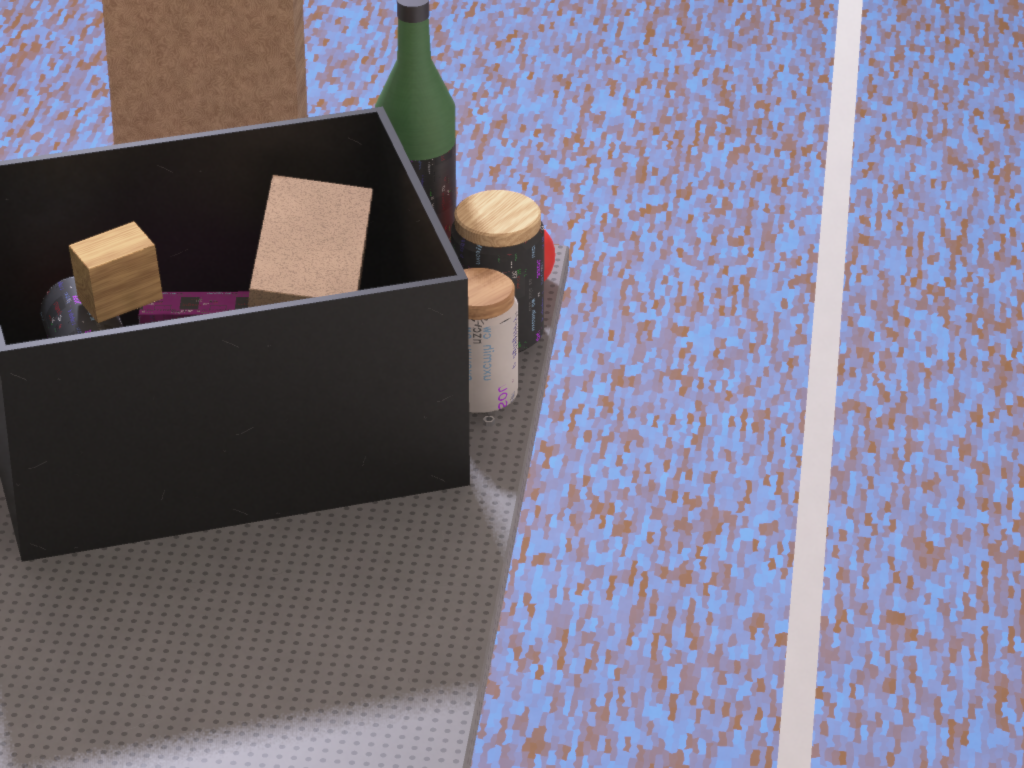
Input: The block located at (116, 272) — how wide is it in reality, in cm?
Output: I'd estimate 8 centimeters.
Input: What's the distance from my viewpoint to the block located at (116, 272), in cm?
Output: About 276 centimeters from the camera.
